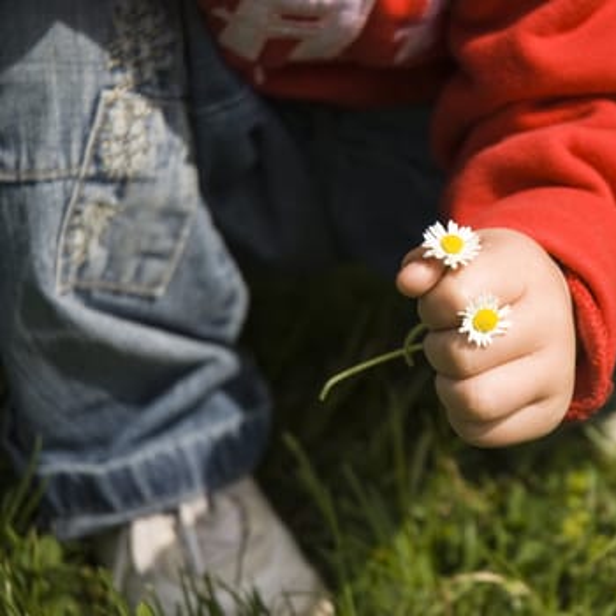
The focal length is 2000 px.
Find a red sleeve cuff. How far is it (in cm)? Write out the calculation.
Pixel: (590, 354)
Edge pixels: (579, 278), (592, 414)
Apparent span = √((592 - 579)² + (414 - 278)²) = 137 px
Actual span ≈ 4.6 cm
Depth = focal length × actual span / apparent span = 2000 × 4.6 / 137 = 67.2 cm
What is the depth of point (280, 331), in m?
0.946
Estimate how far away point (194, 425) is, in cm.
81.9
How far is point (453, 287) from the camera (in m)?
0.617
